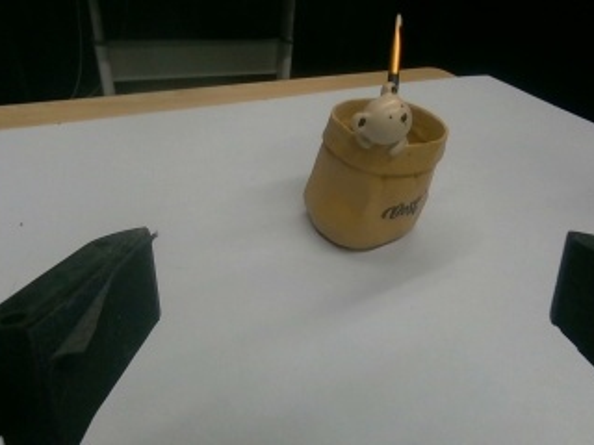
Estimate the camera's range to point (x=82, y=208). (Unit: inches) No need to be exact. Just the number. 11
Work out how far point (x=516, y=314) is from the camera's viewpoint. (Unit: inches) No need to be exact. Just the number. 9
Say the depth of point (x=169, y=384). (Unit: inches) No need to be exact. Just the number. 7
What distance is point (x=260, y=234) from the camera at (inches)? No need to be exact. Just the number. 11
